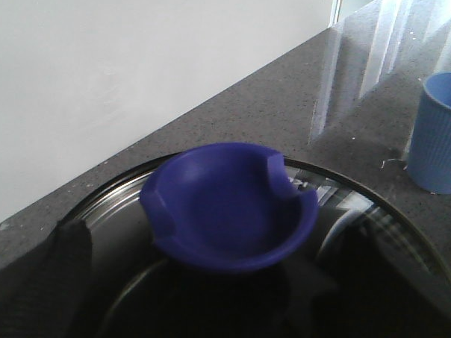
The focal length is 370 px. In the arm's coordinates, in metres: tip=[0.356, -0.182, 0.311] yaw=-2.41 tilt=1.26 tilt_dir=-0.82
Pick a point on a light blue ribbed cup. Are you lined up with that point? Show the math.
Light blue ribbed cup: at (431, 155)
Where the gripper would land if lowered vertically: (216, 256)
Offset right in the image ≈ 0.200 m
Offset up in the image ≈ 0.198 m
Image right, in the arm's axes = (cos(yaw), sin(yaw)) = (cos(-2.41), sin(-2.41)) = (-0.744, -0.668)
Image up, in the arm's axes = (-sin(yaw), cos(yaw)) = (0.668, -0.744)
Move = offset right × image right + offset up × image up = 0.200 × (-0.744, -0.668) + 0.198 × (0.668, -0.744) = (-0.017, -0.281) m
Target = tip + move = (0.356, -0.182) + (-0.017, -0.281) = (0.339, -0.463) m
Length of the move = √((-0.017)² + (-0.281)²) = 0.282 m
Lined up (within 0.02 m)? 0.282 ≥ 0.02, so no
